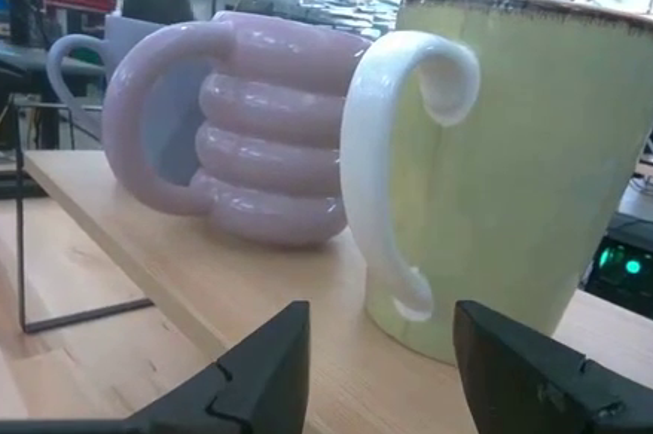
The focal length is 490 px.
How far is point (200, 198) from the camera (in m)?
0.230
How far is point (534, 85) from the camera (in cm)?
13.0
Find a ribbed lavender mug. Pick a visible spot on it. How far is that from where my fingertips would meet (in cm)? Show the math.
Where the fingertips would meet: at (383, 316), depth: about 10.9 cm
Ribbed lavender mug: at (265, 182), depth: about 22.8 cm
Ahead = object depth - fingertip depth = 22.8 - 10.9 = 11.9 cm
Right of the fingertips: about -4.4 cm
Down from the fingertips: about -4.3 cm
Distance = sqrt(ahead^2 + right^2 + down^2) = sqrt(11.9^2 + (-4.4)^2 + (-4.3)^2) = 13.4 cm
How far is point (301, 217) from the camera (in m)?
0.237
